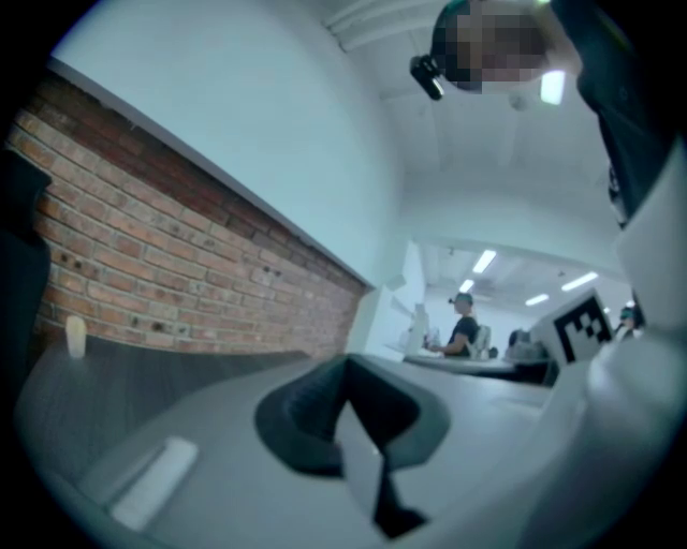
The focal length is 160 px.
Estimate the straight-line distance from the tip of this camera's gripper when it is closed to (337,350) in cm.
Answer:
146.8

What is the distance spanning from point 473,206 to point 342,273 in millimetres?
1624

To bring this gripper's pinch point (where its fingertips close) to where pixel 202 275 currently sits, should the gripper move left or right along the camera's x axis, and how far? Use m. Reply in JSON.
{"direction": "left", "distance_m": 0.544}

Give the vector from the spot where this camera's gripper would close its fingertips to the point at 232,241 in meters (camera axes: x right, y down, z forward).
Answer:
(-0.467, -0.188, 0.458)

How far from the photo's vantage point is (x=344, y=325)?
144.8 centimetres

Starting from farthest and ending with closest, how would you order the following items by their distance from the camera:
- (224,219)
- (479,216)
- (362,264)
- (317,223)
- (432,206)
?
(432,206), (479,216), (362,264), (317,223), (224,219)

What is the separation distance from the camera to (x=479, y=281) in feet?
14.570

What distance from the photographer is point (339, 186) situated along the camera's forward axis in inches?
34.05

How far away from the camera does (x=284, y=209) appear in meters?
0.610

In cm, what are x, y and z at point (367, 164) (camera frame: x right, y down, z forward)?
(16.2, -84.0, 108.2)

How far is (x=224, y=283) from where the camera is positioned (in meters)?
0.565

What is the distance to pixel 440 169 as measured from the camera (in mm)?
1696

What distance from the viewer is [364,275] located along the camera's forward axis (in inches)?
51.91

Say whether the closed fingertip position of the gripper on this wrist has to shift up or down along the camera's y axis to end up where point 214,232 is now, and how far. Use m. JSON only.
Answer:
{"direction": "up", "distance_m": 0.215}

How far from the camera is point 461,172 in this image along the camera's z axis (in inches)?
63.54

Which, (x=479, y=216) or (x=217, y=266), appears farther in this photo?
(x=479, y=216)

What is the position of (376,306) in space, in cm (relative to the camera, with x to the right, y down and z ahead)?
(29.8, 31.1, 157.6)

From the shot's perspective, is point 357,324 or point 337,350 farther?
point 357,324

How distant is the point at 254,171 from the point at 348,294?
1.150 meters

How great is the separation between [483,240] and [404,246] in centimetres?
82.3

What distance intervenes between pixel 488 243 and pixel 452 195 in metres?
0.703

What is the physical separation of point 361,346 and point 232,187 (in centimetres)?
155.1

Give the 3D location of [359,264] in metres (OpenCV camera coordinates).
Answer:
(0.097, -0.081, 1.211)

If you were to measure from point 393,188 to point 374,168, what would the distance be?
51.1cm

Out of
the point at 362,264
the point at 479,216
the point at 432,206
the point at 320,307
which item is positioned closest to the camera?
the point at 320,307

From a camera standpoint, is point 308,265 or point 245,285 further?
point 308,265

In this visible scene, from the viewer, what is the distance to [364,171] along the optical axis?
1058 millimetres
